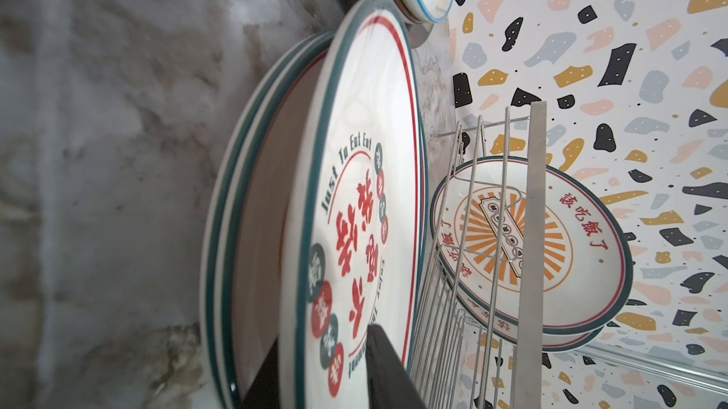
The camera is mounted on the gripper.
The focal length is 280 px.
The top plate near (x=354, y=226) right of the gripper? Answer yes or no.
Yes
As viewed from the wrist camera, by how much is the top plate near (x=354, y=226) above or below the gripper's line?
0.4 inches up
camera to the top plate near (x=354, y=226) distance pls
5.4 inches
